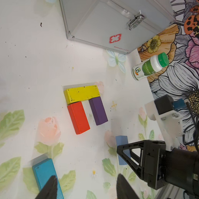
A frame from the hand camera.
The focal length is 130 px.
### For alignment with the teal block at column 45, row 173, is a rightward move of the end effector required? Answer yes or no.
No

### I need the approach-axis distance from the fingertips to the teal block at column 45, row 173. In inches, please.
3.2 in from the fingertips.

